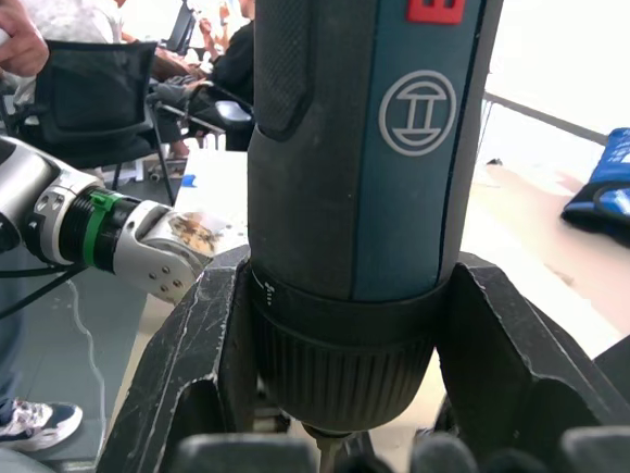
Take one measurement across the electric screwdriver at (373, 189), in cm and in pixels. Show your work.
Actual size ~ 3.6 cm
Edges: (249, 184), (467, 194)
Size in the image = sqrt((467 - 249)**2 + (194 - 184)**2) = 218 px
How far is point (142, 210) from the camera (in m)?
0.289
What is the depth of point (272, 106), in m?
0.065
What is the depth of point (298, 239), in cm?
6.8
